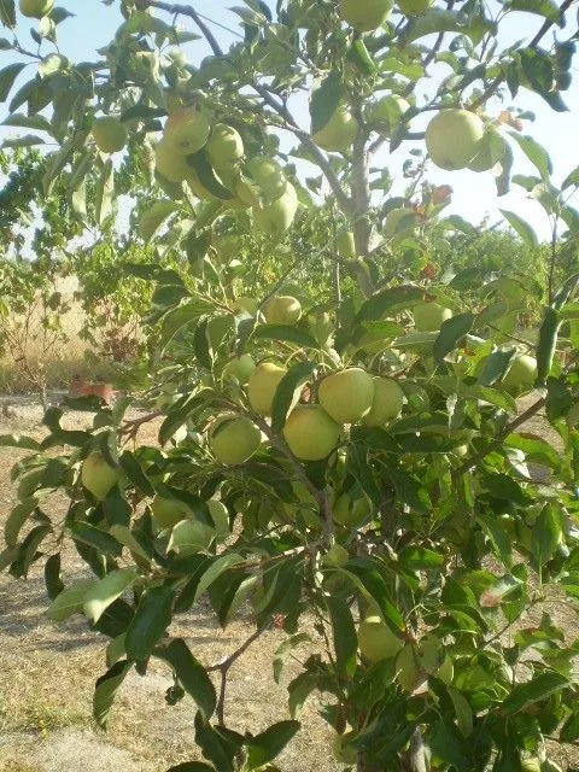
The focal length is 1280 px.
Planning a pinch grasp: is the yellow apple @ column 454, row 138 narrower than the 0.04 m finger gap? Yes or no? no
